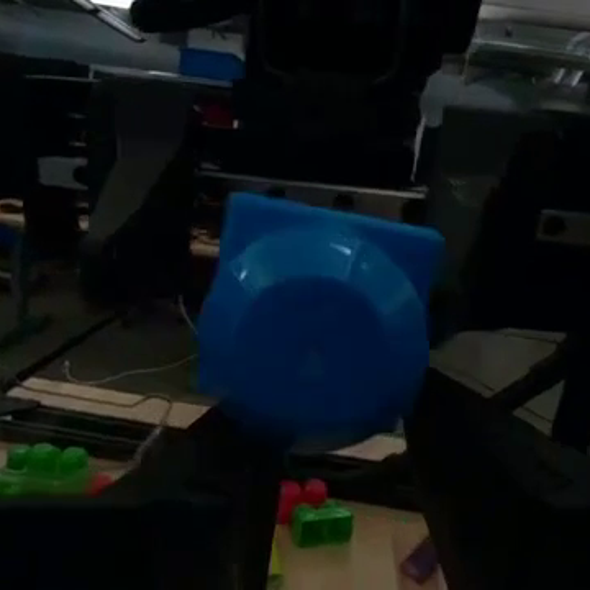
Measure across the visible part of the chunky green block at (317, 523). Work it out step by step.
True size ~ 6.8 cm
Edges: (290, 527), (352, 520)
Size in pixels = sqrt((352 - 290)**2 + (527 - 520)**2) = 62 px
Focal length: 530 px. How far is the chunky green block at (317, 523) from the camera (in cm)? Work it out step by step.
Distance = focal length * true size / size in pixels = 530 * 6.8 / 62 = 58.1 cm
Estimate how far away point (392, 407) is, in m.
0.077
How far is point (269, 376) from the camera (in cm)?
7.4
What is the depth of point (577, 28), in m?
4.582
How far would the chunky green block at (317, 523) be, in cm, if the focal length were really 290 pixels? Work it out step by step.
Distance = focal length * true size / size in pixels = 290 * 6.8 / 62 = 31.8 cm
